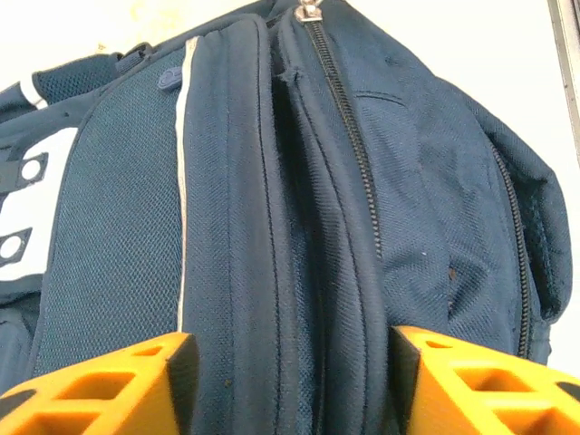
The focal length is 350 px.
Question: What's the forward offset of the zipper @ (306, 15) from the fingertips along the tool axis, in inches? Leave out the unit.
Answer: 3.0

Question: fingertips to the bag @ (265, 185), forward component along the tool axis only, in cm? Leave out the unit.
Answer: 2.4

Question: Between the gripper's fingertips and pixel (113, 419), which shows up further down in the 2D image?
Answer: pixel (113, 419)

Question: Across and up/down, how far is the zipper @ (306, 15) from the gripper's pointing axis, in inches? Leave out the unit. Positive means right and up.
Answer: [0.2, 3.2]

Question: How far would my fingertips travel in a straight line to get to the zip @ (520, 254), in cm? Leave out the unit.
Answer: 9.8

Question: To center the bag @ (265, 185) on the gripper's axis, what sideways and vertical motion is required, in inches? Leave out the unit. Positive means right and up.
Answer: [-0.3, 1.4]

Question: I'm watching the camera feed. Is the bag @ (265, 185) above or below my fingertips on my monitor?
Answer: above

